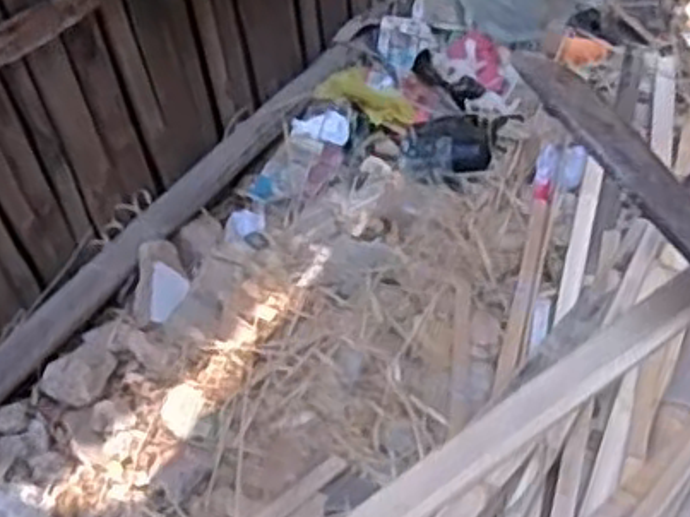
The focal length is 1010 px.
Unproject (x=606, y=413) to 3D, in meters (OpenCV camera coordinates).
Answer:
(0.249, 0.148, 0.953)

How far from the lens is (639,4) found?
145.8 centimetres

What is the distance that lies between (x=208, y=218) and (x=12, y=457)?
0.375 metres

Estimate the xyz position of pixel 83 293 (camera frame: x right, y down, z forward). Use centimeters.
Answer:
(-28.3, 3.8, 110.1)

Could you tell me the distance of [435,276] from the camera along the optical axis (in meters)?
1.127

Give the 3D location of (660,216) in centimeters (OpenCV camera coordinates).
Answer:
(10.5, -1.4, 33.6)

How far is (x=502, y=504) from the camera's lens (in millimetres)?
901

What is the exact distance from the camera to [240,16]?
1263 millimetres

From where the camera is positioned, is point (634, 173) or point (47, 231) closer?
point (634, 173)

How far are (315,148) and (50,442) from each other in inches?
20.09

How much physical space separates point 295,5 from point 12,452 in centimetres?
70.1

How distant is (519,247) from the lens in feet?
3.778

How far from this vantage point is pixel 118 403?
3.393 ft

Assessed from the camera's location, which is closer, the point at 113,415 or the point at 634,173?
the point at 634,173

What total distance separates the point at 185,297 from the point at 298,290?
0.126m

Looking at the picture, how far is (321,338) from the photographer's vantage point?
1090 millimetres

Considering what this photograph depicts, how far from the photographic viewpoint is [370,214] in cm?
122.5

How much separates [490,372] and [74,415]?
0.419 metres

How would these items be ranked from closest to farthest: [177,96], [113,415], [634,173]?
[634,173]
[113,415]
[177,96]

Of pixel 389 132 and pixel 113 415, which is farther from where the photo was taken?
pixel 389 132

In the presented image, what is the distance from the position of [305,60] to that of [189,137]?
0.791 feet

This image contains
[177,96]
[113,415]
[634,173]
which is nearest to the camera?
[634,173]

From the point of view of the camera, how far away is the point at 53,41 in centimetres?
103.9
